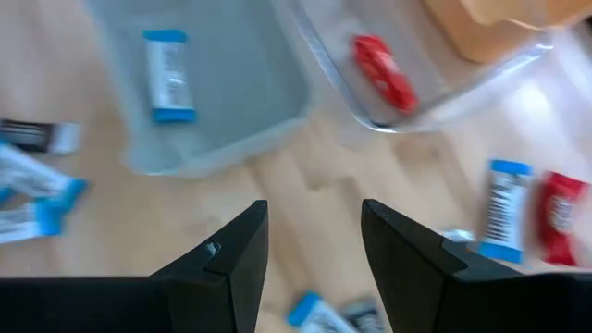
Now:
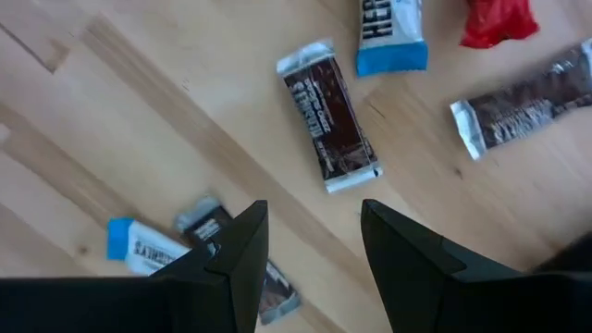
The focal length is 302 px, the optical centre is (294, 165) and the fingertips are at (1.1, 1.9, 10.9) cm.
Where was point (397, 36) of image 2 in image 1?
[507, 243]
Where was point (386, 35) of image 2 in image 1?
[502, 240]
